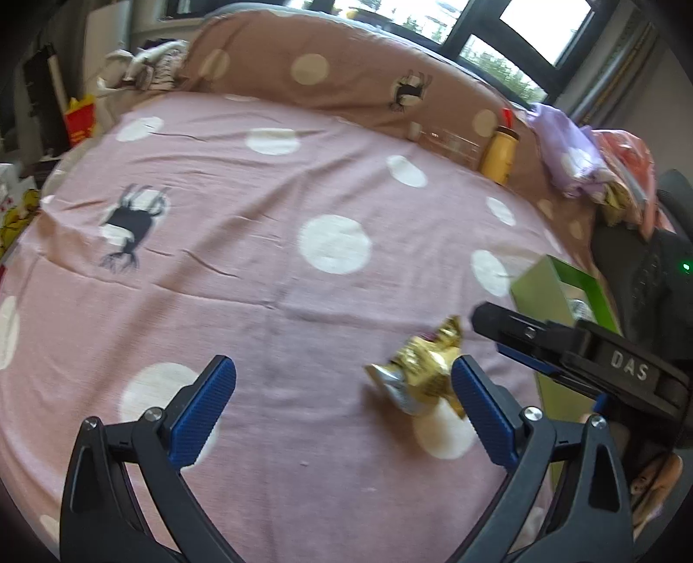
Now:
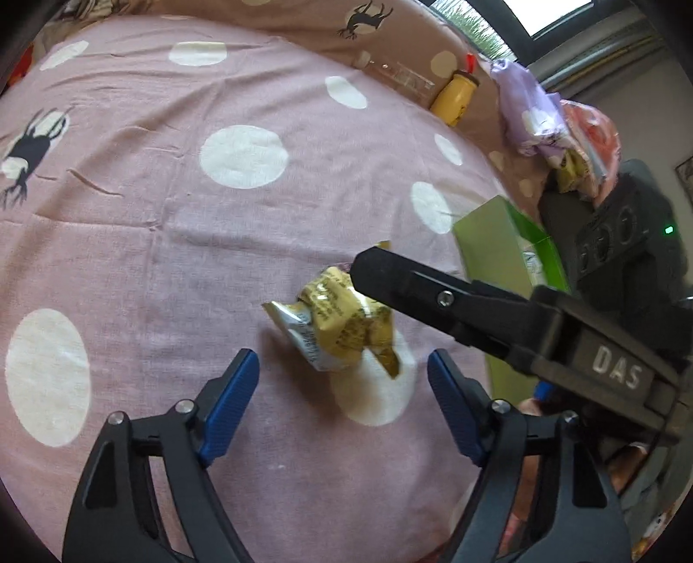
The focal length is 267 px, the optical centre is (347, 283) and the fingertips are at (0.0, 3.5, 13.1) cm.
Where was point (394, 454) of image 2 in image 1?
[460, 482]
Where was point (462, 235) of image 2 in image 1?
[518, 294]
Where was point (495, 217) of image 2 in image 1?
[544, 275]
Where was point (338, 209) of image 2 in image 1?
[415, 286]
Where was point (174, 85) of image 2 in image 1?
[261, 175]
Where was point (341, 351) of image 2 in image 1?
[427, 398]
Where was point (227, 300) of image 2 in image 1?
[335, 363]
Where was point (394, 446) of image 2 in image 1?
[461, 476]
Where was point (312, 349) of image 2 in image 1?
[404, 399]
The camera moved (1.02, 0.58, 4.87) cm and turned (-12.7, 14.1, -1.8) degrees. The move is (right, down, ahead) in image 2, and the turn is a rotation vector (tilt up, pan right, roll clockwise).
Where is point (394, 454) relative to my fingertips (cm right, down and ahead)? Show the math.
Same point in image 1: (460, 482)
Lens distortion: too large to triangulate
Depth: about 14.8 cm
Right of the camera: about 3.1 cm
Down from the camera: about 11.3 cm
Offset = (right, down, depth) - fingertips = (3.1, 11.3, 14.8) - (0.0, 3.5, 13.1) = (3.1, 7.8, 1.7) cm
Is that point where the fingertips would close? no
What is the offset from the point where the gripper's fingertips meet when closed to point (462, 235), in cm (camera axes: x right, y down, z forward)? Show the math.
Same point in image 1: (518, 294)
Lens distortion: too large to triangulate
Depth: about 27.9 cm
Right of the camera: about 13.0 cm
Down from the camera: about -5.4 cm
Offset = (right, down, depth) - fingertips = (13.0, -5.4, 27.9) - (0.0, 3.5, 13.1) = (13.0, -8.9, 14.8) cm
Is that point where the fingertips would close? no
